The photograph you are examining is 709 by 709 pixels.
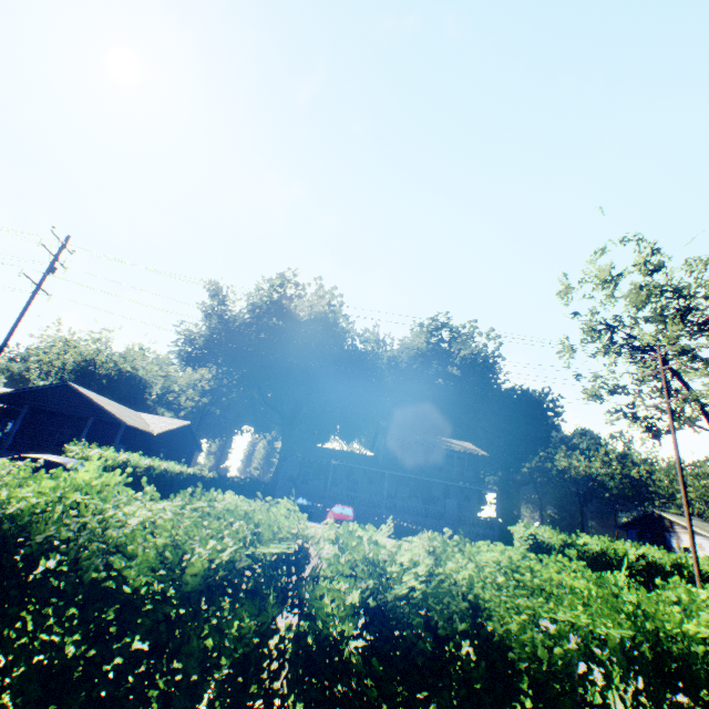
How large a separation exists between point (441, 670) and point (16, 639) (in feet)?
7.20

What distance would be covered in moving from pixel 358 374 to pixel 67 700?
1807 inches

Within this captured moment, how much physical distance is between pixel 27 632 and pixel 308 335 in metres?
53.9

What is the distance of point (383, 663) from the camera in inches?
76.8

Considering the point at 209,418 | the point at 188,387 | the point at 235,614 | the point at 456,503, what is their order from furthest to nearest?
the point at 209,418 > the point at 188,387 > the point at 456,503 > the point at 235,614

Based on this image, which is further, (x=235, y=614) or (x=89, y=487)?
(x=89, y=487)

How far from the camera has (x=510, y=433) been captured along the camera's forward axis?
59500 mm

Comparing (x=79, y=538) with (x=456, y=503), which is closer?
(x=79, y=538)

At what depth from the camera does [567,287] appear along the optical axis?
2822 centimetres

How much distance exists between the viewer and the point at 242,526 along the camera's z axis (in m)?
2.25

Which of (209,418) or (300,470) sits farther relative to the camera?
(209,418)

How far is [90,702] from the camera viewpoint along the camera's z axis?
1819 millimetres

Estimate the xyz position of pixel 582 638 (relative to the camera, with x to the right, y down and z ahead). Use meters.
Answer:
(1.30, 1.62, 2.03)

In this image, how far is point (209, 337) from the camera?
53781 millimetres

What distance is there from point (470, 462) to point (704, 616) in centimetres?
3816

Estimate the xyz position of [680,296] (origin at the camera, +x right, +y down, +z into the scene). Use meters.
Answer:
(19.05, -3.40, 20.70)

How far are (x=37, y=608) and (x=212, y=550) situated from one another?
2.82ft

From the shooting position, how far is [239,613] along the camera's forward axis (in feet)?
6.36

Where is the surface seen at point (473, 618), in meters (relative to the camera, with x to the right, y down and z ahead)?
(0.70, 1.55, 2.07)

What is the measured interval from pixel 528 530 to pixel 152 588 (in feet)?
62.9

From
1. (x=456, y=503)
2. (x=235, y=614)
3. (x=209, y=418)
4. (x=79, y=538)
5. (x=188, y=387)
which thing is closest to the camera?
(x=235, y=614)

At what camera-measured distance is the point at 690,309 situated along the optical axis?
18422 millimetres

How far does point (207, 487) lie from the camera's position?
35.1 m
